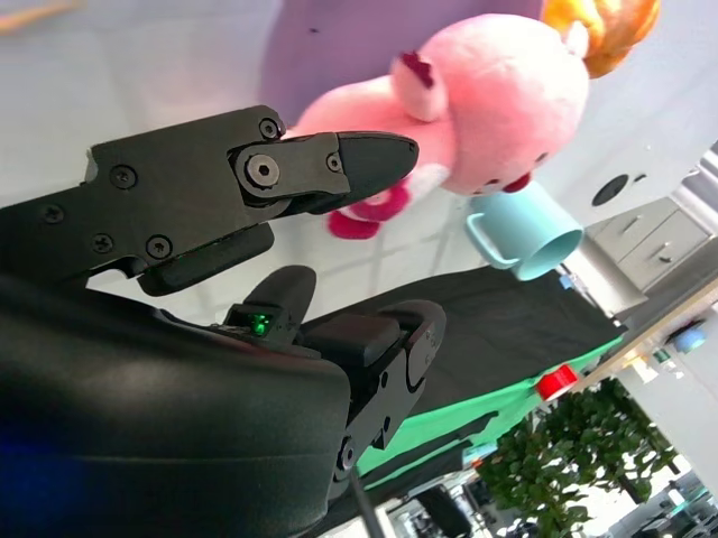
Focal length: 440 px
Say which is more distant from the camera: the spot at pixel [37, 210] or the spot at pixel [550, 96].
The spot at pixel [550, 96].
What's the camera's distance to the spot at pixel [416, 94] (centimeters)?
19.9 centimetres.
Kindly provide the distance between the spot at pixel [240, 414] and the spot at pixel [416, 94]. Measure in centimeters.
17.3 centimetres.
Please compute the straight-line distance between the spot at pixel [37, 210] and the spot at pixel [550, 96]. Measure in centimeters.
22.3 centimetres.
Determine whether the spot at pixel [215, 39] or the spot at pixel [219, 189] is closer to the camera.
The spot at pixel [219, 189].
Checking: how far is the spot at pixel [215, 39] from the spot at pixel [577, 40] (centimeters)?
18.9 centimetres.
I'd like the distance from the camera to the spot at pixel [240, 414]. Measure in centimeters.
6.6 centimetres.
